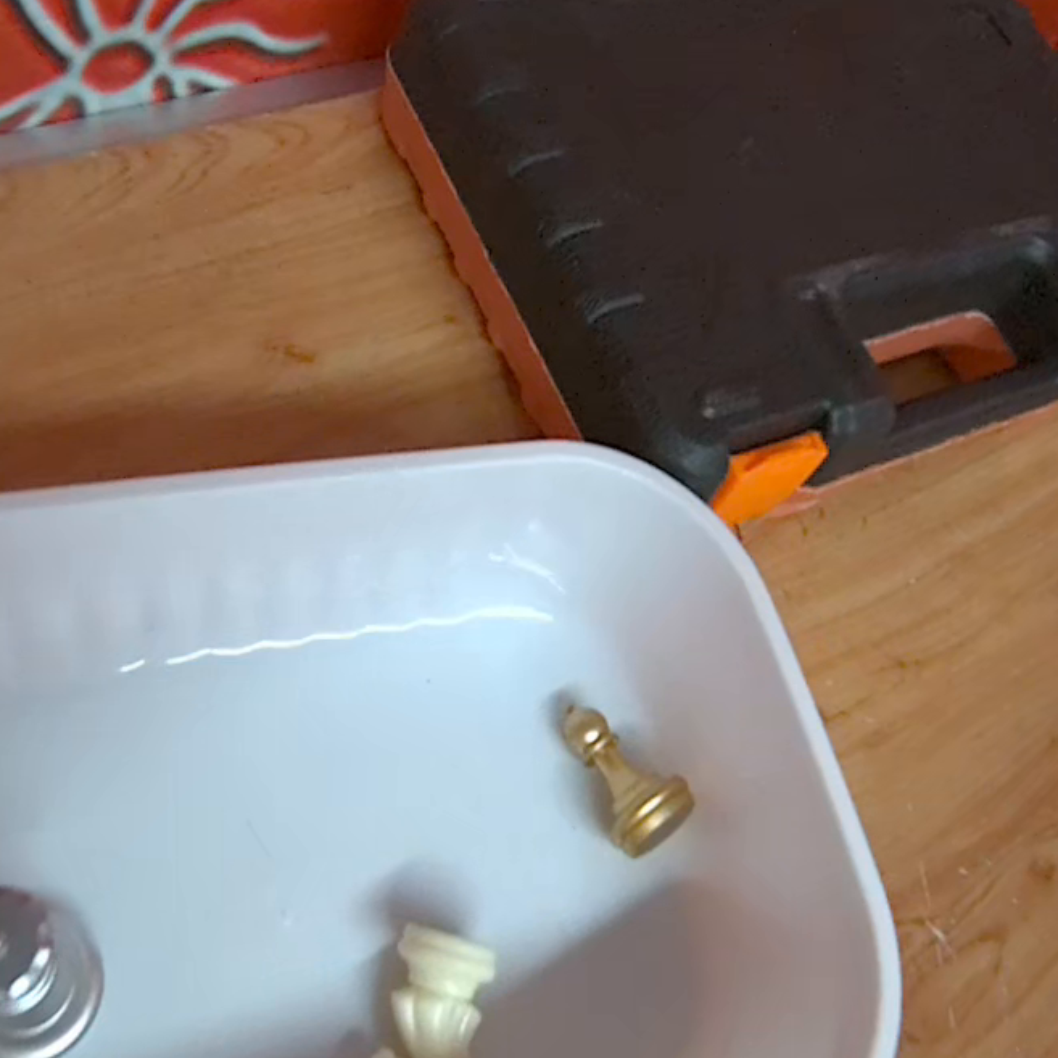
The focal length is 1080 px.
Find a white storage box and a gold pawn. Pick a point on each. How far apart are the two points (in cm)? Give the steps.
White storage box: pixel (224, 707), depth ~ 28.0 cm
Gold pawn: pixel (627, 780), depth ~ 29.2 cm
Offset across the image ~ 10.8 cm
Depth offset = 29.2 - 28.0 = 1.2 cm
Distance = sqrt(offset across the image**2 + depth offset**2) = sqrt(10.8**2 + 1.2**2) = 10.9 cm
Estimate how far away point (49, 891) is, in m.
0.253
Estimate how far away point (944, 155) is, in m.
0.376
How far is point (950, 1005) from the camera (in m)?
0.309
